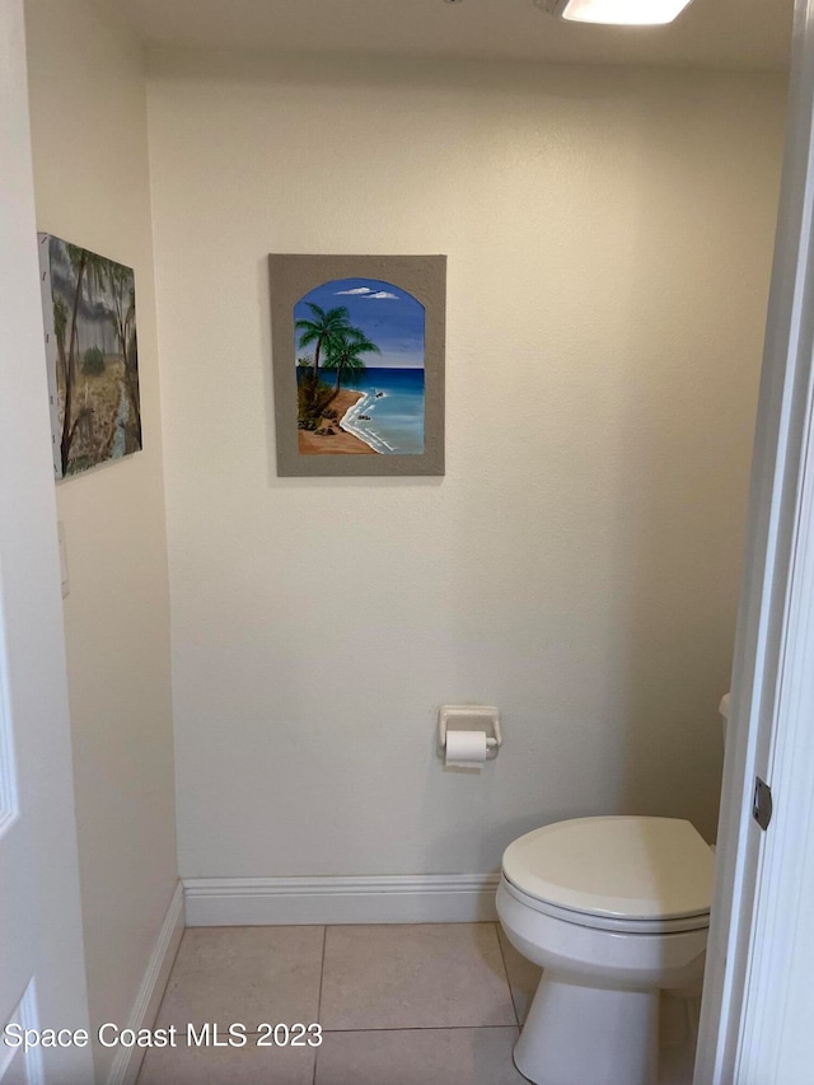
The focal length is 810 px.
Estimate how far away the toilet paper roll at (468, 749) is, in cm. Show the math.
Edges: (444, 749), (487, 749)
Physical size ≈ 11.1 cm
Size in pixels = 487 − 444 = 43 px
Distance from the camera = focal length × physical size ÷ size in pixels = 810 × 11.1 ÷ 43 = 209.1 cm
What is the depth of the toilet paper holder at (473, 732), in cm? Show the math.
Edges: (437, 735), (501, 735)
Physical size ≈ 17.0 cm
Size in pixels = 501 − 437 = 64 px
Distance from the camera = focal length × physical size ÷ size in pixels = 810 × 17.0 ÷ 64 = 215.2 cm
